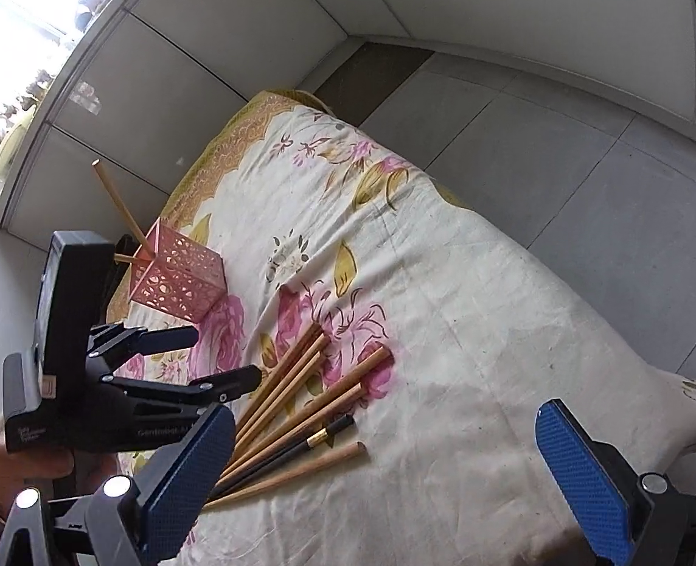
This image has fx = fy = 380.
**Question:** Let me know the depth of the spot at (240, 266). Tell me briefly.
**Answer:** Somewhere near 16.9 in.

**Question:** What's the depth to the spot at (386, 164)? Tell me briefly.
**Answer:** Around 13.0 in.

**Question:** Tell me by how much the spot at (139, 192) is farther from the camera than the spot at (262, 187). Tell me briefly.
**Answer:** That's about 24.6 in.

